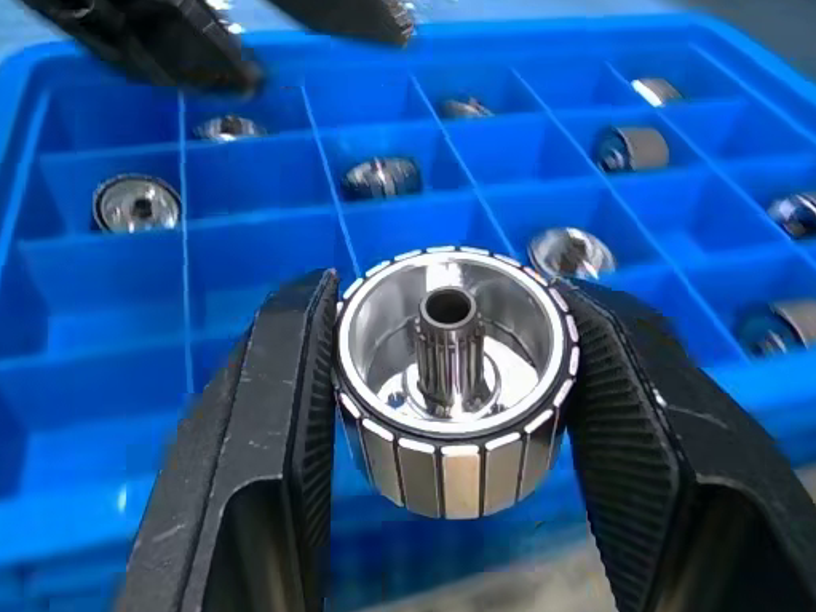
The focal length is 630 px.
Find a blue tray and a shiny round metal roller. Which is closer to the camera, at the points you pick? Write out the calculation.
Blue tray: at (32, 467), depth: about 17.1 cm
Shiny round metal roller: at (457, 352), depth: about 8.3 cm
Compare the depths: 8.3 < 17.1
Closer to the camera: shiny round metal roller
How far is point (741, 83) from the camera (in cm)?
30.2
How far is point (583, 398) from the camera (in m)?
0.085
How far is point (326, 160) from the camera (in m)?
0.240
